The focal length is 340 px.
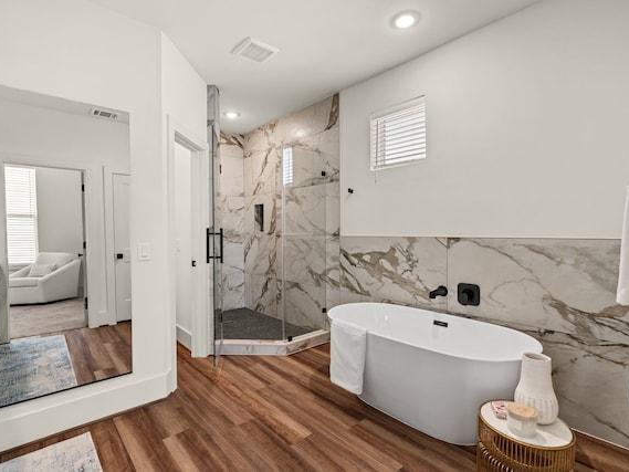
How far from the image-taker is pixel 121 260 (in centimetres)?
238

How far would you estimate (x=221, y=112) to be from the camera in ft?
13.7

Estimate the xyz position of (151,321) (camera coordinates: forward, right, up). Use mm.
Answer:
(2490, -1177, -616)

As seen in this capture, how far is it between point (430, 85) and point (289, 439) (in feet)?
9.15

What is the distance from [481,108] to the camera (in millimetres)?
2539

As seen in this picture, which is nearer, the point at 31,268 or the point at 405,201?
the point at 31,268

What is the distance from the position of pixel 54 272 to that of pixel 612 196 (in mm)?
3355

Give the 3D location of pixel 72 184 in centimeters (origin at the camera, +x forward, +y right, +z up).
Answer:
(222, -157, 34)

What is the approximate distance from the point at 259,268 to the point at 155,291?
2.35 meters

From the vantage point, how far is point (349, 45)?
2.73 m

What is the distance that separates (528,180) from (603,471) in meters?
1.67

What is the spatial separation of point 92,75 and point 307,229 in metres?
2.29

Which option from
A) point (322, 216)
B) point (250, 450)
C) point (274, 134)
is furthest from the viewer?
point (274, 134)

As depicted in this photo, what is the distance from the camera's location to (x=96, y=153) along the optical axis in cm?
230

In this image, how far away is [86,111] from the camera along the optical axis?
2225 millimetres

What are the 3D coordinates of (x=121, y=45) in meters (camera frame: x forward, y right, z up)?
(2.32, -1.31, 1.28)

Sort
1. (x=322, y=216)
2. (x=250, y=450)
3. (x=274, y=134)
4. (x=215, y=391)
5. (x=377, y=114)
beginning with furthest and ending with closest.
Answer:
(x=274, y=134), (x=322, y=216), (x=377, y=114), (x=215, y=391), (x=250, y=450)

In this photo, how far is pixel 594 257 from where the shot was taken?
2.05m

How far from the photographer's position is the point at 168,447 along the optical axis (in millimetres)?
1976

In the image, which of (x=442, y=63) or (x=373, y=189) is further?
(x=373, y=189)

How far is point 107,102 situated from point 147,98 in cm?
26

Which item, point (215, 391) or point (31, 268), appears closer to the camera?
point (31, 268)

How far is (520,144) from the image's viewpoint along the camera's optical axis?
234 cm
